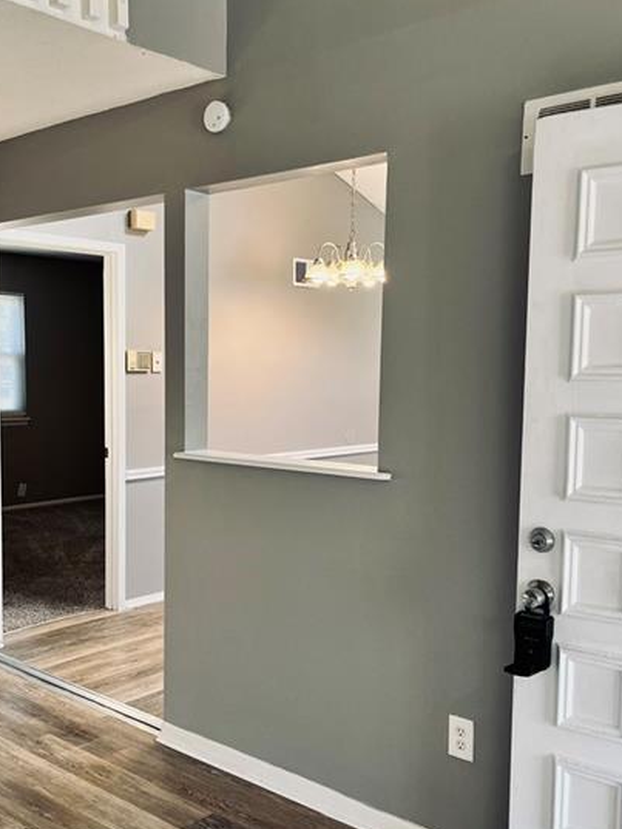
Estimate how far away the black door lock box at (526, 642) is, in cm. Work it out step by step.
Opposite edges: (538, 607), (526, 678)
True size ≈ 18.2 cm
Size in the image = √((538 - 526)² + (678 - 607)²) = 72 px
Focal length ≈ 870 px
Distance from the camera = focal length × true size / size in the image = 870 × 18.2 / 72 = 219.9 cm
